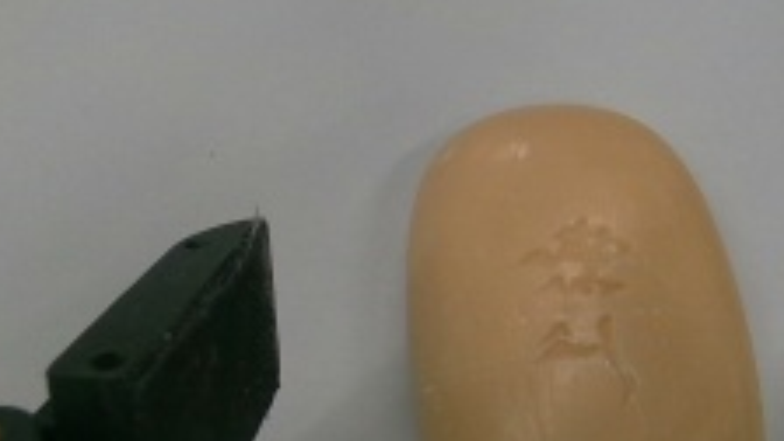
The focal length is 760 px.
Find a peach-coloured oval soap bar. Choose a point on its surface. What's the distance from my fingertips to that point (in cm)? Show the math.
Where the fingertips would meet: at (527, 271), depth: about 11.4 cm
Peach-coloured oval soap bar: at (582, 362), depth: about 12.0 cm
Forward = object depth - fingertip depth = 12.0 - 11.4 = 0.6 cm
Right of the fingertips: about 0.9 cm
Down from the fingertips: about 1.5 cm
Distance = sqrt(forward^2 + right^2 + down^2) = sqrt(0.6^2 + 0.9^2 + 1.5^2) = 1.8 cm
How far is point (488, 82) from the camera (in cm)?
17.4
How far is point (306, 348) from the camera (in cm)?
14.7
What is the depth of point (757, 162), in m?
0.17
